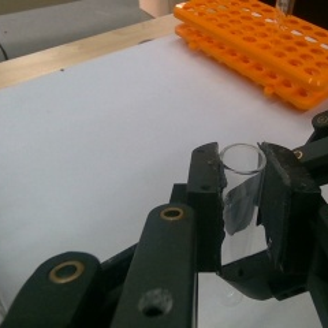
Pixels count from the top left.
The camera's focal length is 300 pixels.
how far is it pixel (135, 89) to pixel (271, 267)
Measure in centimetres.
I'd say 29.6cm.
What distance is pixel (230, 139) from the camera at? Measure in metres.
0.300m or so.
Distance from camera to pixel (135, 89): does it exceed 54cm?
No
